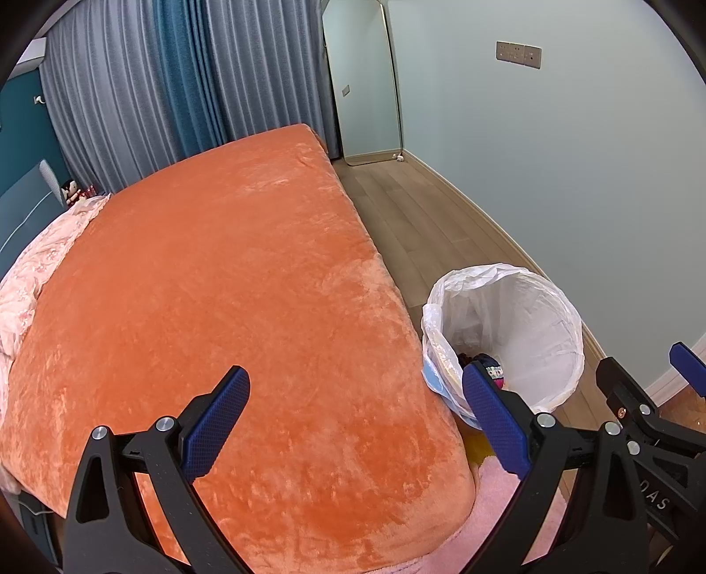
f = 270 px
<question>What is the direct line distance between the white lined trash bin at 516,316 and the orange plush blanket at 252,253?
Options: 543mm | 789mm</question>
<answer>543mm</answer>
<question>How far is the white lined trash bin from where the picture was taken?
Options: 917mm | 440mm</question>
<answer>440mm</answer>
